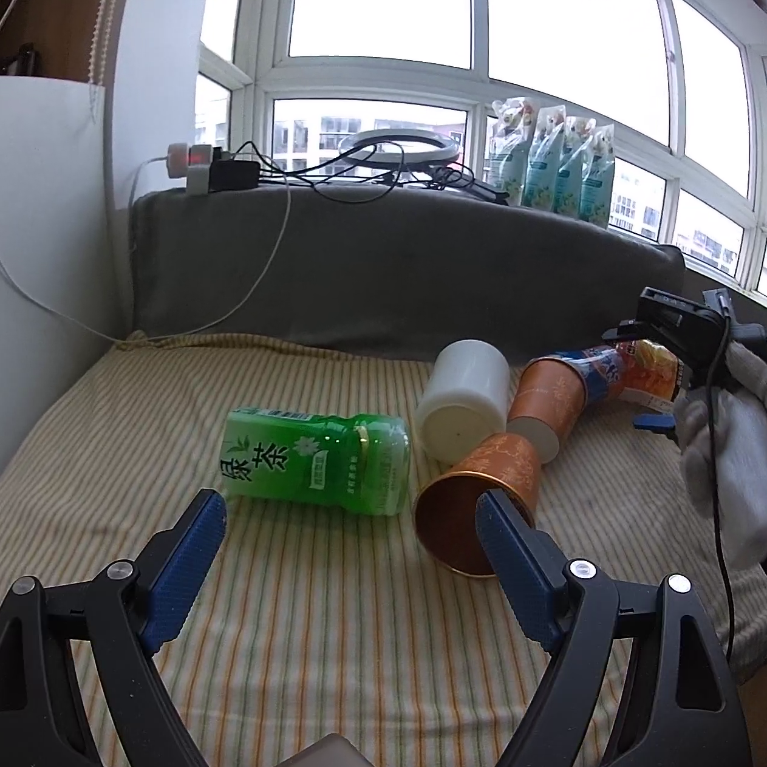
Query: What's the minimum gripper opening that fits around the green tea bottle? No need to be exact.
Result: roughly 5cm
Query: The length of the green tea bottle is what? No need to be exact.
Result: roughly 12cm
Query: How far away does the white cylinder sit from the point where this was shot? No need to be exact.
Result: roughly 26cm
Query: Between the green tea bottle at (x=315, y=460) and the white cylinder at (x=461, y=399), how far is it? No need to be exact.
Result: roughly 11cm
